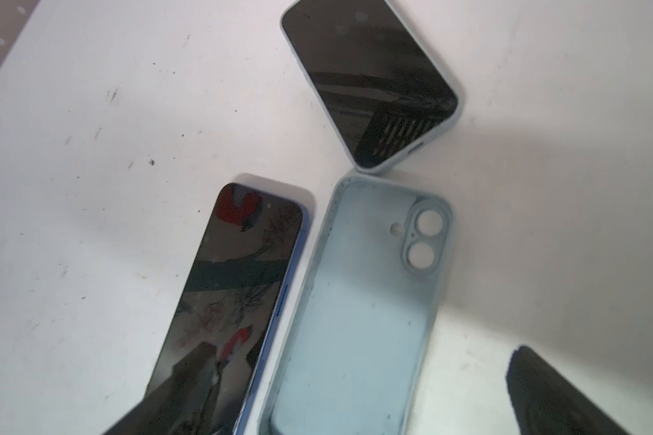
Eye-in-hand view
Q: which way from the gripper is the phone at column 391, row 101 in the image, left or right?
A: Right.
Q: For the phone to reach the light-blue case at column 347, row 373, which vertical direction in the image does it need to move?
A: Down.
